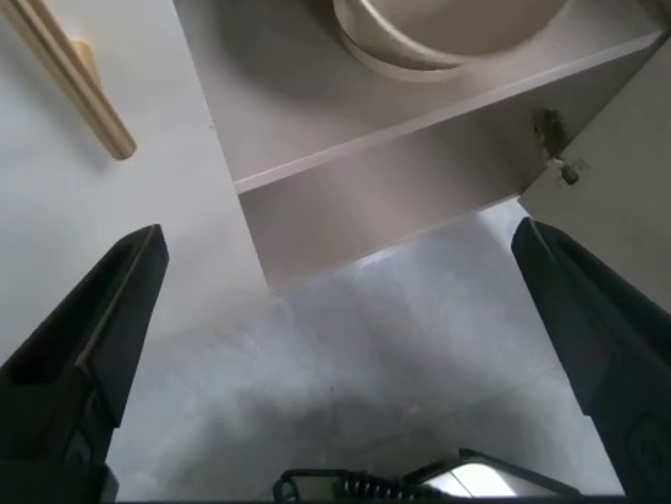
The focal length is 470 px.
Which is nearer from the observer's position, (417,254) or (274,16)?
(274,16)

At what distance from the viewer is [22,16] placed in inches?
4.68

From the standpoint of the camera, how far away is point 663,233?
47.2cm

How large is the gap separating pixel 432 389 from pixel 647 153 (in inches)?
15.07

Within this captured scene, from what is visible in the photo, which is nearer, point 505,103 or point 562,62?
point 562,62

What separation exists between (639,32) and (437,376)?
45.5 cm

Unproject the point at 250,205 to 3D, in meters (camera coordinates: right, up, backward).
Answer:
(-0.108, 0.058, -0.589)

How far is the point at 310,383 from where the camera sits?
2.118 ft

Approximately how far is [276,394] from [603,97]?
0.51 metres

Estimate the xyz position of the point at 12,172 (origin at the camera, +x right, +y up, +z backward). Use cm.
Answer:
(-13.3, 3.3, -18.5)

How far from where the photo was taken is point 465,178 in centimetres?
62.7

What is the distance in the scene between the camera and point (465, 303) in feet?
2.29

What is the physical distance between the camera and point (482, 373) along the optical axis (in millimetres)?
670

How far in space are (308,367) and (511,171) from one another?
14.80 inches

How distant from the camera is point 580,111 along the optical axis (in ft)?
1.61

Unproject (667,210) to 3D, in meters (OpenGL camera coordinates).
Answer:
(0.309, 0.039, -0.455)

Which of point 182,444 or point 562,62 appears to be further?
point 182,444

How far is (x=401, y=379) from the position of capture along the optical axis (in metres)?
0.66

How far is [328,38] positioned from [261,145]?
0.10m

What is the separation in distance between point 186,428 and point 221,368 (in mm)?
89

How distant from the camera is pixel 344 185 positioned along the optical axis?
607 millimetres
